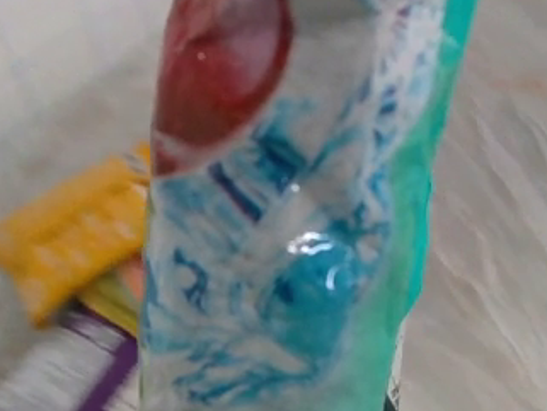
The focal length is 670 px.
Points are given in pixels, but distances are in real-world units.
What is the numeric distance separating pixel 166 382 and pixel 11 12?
0.556 metres

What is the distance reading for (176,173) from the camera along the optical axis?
0.065 meters

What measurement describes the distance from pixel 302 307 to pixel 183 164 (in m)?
0.018

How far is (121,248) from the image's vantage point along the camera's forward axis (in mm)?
442

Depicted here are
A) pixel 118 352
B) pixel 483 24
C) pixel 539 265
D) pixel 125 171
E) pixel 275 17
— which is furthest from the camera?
pixel 483 24

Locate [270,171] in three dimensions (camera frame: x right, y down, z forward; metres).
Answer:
(0.000, -0.003, 0.062)

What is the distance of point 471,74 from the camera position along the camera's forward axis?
575 millimetres

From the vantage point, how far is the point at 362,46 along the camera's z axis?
60 millimetres

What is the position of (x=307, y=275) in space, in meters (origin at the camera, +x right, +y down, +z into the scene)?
(0.003, 0.006, 0.063)

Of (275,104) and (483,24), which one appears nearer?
(275,104)

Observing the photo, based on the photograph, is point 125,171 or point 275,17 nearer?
point 275,17

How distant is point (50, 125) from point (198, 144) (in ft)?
1.863

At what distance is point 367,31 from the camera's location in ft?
0.197

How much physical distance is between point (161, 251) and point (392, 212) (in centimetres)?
2.3

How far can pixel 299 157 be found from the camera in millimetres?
62

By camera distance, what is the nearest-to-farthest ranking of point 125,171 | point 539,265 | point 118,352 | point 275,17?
1. point 275,17
2. point 118,352
3. point 539,265
4. point 125,171

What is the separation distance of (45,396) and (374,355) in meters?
0.385

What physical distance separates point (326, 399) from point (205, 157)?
0.026m

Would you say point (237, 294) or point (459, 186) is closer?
point (237, 294)

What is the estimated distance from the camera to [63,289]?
431mm

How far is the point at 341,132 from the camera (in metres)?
0.062

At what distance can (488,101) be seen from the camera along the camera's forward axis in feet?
1.818

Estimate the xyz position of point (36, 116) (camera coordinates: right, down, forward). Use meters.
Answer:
(-0.220, -0.083, 0.619)
